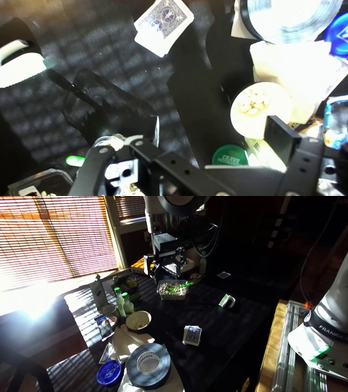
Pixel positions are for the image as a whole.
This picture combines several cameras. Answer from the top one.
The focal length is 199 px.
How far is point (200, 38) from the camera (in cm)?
39.3
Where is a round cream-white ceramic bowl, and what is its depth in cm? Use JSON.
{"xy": [256, 121], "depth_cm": 41.1}
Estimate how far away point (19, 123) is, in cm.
46.2
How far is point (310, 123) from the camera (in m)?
0.399
